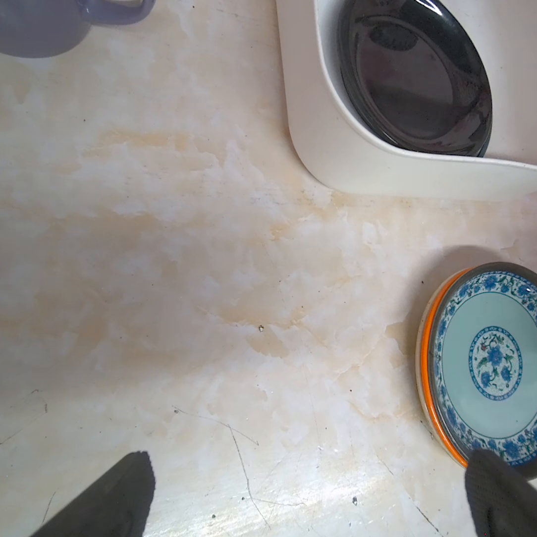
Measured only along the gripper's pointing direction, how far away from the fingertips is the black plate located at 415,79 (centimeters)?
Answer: Approximately 26.4 centimeters
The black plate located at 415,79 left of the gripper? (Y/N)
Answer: N
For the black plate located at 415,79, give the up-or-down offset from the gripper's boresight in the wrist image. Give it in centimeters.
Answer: 10.8 centimeters up
